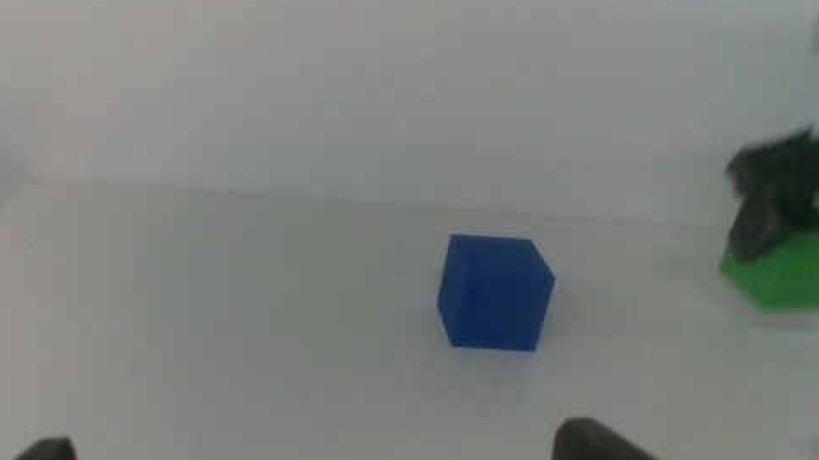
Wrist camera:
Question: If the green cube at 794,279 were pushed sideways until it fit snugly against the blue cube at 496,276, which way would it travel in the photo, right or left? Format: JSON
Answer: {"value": "left"}

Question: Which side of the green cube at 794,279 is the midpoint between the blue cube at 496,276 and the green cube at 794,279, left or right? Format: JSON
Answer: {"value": "left"}

